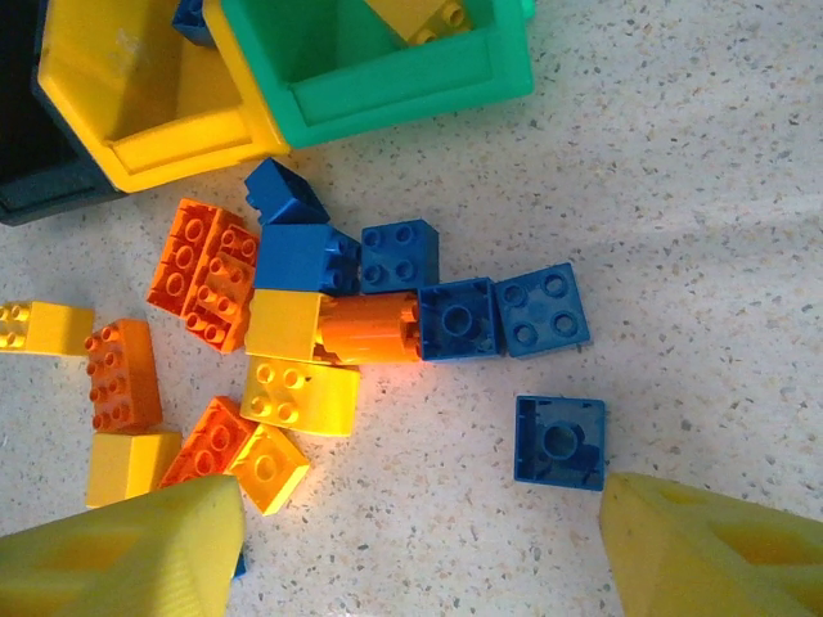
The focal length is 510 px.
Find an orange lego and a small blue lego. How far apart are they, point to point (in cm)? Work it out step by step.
Orange lego: pixel (124, 395), depth ≈ 28.4 cm
Small blue lego: pixel (401, 251), depth ≈ 22.6 cm
Gap across the image ≈ 17.6 cm
Depth gap = 28.4 − 22.6 = 5.8 cm
Total distance = √(gap across the image² + depth gap²) = √(17.6² + 5.8²) = 18.5 cm
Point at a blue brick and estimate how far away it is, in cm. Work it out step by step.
Pixel: (561, 431)
Edge pixels: (516, 442), (605, 444)
Size in pixels = √((605 − 516)² + (444 − 442)²) = 89 px
Real size ≈ 3.2 cm
Distance = focal length × real size ÷ size in pixels = 510 × 3.2 ÷ 89 = 18.3 cm
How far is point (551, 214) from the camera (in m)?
0.221
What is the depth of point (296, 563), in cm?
24.4
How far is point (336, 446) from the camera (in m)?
0.246
